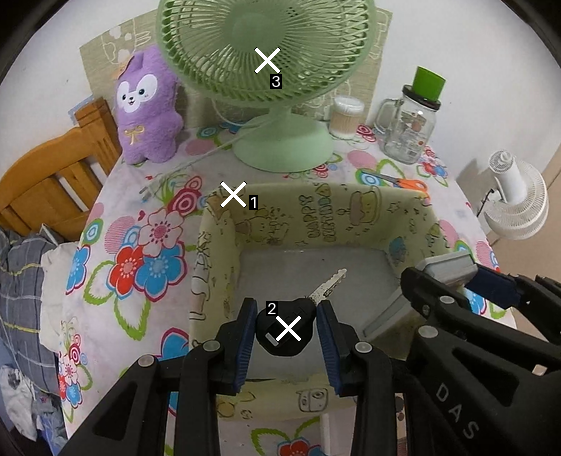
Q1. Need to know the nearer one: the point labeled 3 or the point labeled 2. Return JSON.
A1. {"answer": "point labeled 2"}

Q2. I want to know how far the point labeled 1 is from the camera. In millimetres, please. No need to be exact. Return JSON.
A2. {"answer_mm": 169}

